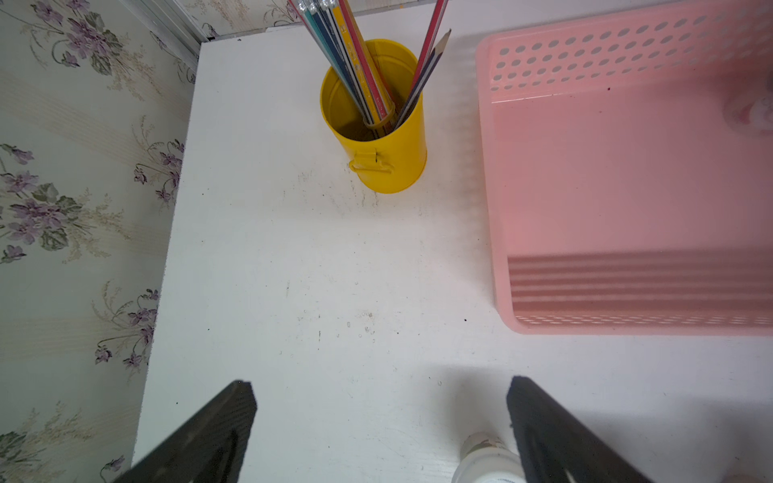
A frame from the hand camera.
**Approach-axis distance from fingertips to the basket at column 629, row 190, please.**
8.1 inches forward.

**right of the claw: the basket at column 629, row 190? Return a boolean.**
true

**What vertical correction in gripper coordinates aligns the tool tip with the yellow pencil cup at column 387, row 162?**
1.3 inches up.

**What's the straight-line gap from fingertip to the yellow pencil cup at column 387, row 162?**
Roughly 7.7 inches.

